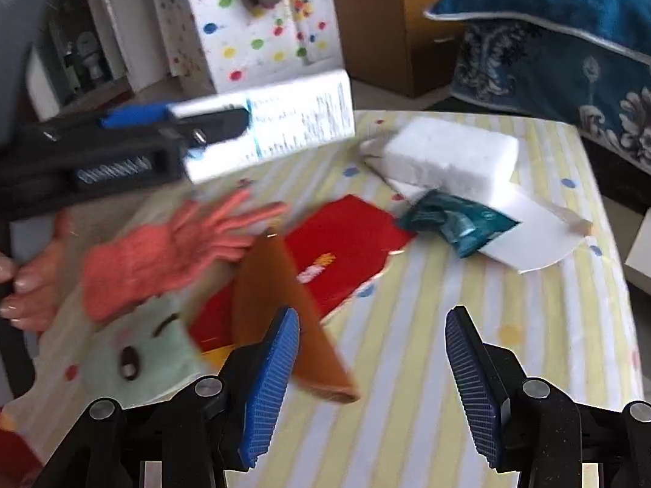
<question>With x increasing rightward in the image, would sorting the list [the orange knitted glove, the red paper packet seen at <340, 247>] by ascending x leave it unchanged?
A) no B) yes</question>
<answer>B</answer>
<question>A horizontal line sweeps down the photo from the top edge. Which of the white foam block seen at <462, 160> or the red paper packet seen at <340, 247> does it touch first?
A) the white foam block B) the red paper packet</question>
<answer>A</answer>
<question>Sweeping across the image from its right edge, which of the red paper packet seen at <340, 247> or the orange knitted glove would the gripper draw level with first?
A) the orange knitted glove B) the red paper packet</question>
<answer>B</answer>
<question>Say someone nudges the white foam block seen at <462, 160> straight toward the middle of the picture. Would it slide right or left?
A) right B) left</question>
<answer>B</answer>
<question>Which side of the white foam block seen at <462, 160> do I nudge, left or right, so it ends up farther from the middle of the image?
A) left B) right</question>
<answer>A</answer>
